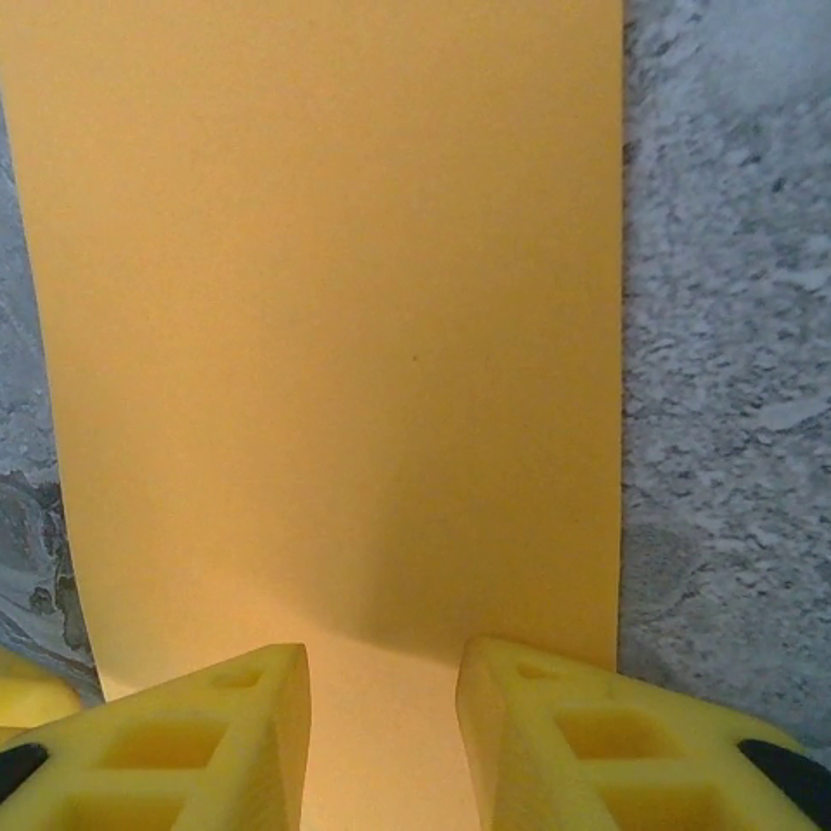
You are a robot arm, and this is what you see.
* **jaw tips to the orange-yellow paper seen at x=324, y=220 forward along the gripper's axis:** 2.0 cm.
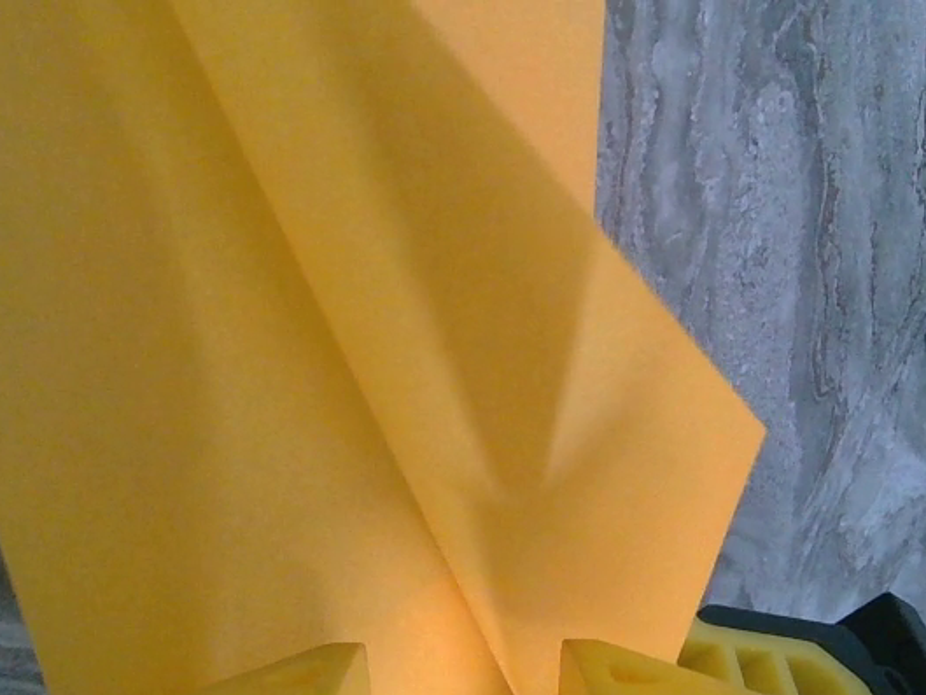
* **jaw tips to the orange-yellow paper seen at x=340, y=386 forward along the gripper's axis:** 1.5 cm.
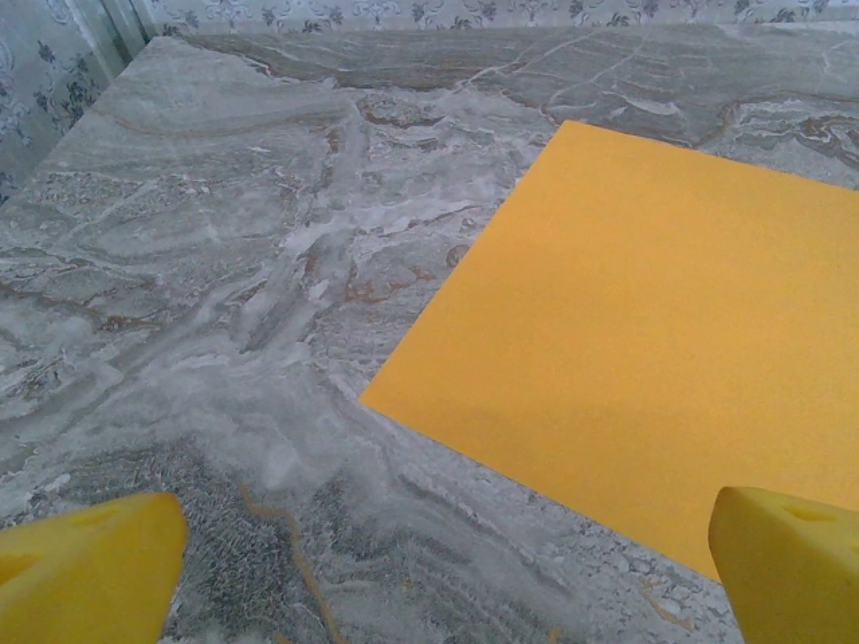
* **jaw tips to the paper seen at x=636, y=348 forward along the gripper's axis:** 10.0 cm.
